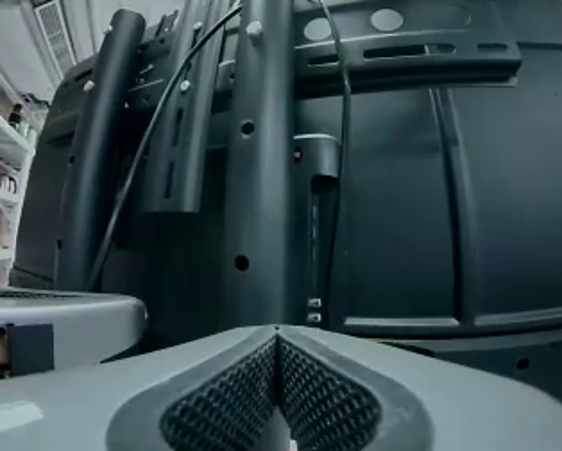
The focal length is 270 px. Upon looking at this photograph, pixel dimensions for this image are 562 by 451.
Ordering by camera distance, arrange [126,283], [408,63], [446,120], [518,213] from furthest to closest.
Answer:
[126,283] > [446,120] > [518,213] > [408,63]

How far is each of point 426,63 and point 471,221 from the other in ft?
0.510

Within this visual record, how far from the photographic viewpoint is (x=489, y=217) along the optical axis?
231mm

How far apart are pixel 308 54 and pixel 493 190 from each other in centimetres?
22.7

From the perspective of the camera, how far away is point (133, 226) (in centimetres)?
32.5

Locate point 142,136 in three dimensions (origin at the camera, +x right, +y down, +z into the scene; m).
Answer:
(-0.169, -0.104, 0.296)

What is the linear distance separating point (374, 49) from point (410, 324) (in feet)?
0.848

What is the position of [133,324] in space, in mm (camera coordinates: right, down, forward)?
(-81, 57, 138)

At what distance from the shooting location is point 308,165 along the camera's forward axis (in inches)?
10.47

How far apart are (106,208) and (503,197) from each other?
0.420 metres

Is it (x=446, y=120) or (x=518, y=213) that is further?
(x=446, y=120)

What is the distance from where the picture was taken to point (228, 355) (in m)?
0.087

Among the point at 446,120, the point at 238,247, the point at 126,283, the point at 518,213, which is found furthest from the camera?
the point at 126,283

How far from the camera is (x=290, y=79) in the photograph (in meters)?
0.187

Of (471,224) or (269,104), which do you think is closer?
(269,104)

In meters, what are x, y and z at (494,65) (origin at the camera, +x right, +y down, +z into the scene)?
(0.186, -0.132, 0.172)

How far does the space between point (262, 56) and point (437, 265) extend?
0.244m

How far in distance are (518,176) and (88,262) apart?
0.448m

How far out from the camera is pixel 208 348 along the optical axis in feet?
0.301

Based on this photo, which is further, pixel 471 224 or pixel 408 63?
pixel 471 224

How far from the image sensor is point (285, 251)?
0.571ft

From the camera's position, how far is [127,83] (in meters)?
0.284

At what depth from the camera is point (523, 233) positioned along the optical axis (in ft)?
0.714
